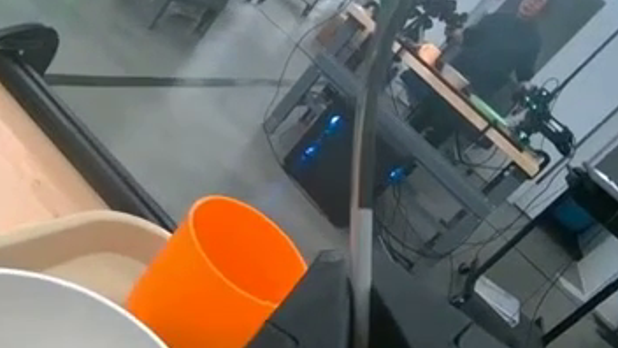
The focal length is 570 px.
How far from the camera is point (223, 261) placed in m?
0.37

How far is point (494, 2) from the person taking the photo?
4016 mm

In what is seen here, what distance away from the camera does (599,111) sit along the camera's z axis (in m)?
3.97

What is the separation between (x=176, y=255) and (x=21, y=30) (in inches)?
10.81

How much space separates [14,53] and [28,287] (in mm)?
306

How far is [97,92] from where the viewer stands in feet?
7.23

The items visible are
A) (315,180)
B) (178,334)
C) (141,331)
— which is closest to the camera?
(141,331)

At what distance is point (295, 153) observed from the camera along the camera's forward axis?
110.04 inches

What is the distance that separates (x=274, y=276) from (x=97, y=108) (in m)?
1.96

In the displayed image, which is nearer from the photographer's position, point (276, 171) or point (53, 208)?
point (53, 208)

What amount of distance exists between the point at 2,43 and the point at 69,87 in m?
1.78

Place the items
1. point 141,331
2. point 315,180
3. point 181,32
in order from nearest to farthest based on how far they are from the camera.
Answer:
point 141,331 < point 315,180 < point 181,32

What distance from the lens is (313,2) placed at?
3.79m

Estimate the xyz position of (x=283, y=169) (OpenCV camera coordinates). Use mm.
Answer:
(-130, -20, 2835)

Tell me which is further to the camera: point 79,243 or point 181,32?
point 181,32

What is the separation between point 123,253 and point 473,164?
8.910 feet

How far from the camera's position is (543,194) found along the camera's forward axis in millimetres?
3107

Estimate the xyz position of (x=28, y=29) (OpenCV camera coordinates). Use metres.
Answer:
(-0.232, -0.120, 0.466)

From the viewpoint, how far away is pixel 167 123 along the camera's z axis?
239.6 cm

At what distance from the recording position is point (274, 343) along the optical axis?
6.9cm

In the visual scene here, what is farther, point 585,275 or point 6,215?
point 585,275

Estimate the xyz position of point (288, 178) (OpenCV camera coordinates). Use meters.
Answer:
(-0.103, 0.023, 2.807)

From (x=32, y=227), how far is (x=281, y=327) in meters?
0.29
